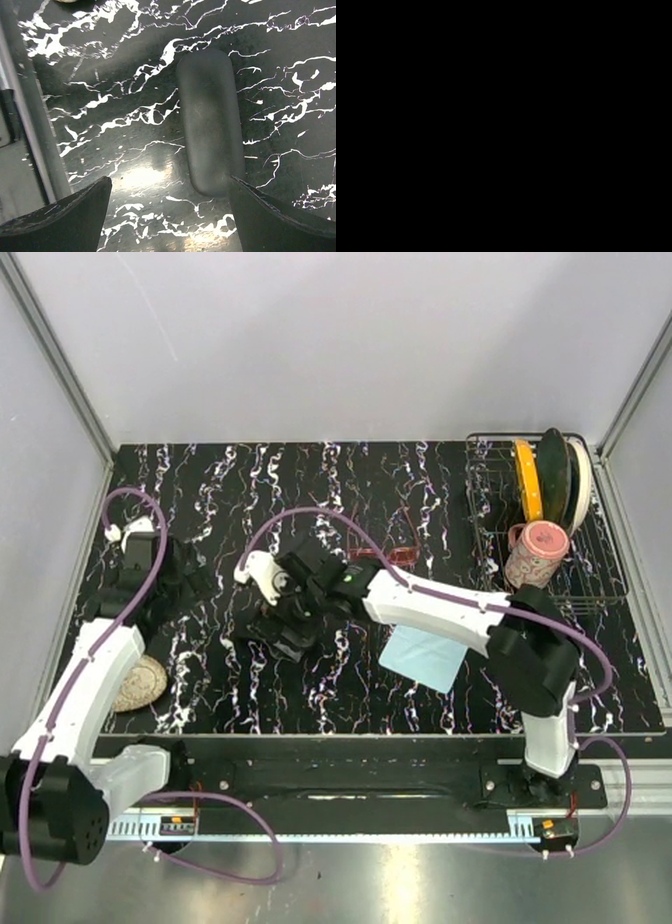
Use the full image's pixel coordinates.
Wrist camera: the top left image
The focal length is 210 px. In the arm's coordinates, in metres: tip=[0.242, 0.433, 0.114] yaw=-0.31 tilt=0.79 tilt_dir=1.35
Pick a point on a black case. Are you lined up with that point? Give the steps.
Black case: pixel (210, 126)
Spot straight below the gripper: (177, 137)
Offset right in the image ≈ 0.039 m
Offset up in the image ≈ 0.013 m
Image right, in the arm's axes = (cos(yaw), sin(yaw)) = (cos(-0.31), sin(-0.31)) = (0.952, -0.305)
Image up, in the arm's axes = (-sin(yaw), cos(yaw)) = (0.305, 0.952)
Move = offset right * image right + offset up * image up = 0.039 * (0.952, -0.305) + 0.013 * (0.305, 0.952) = (0.041, 0.000) m
Target = tip + move = (0.242, 0.433) + (0.041, 0.000) = (0.283, 0.433) m
Length of the move = sqrt(0.041^2 + 0.000^2) = 0.041 m
Lined up (within 0.02 m)? 0.041 >= 0.02, so no
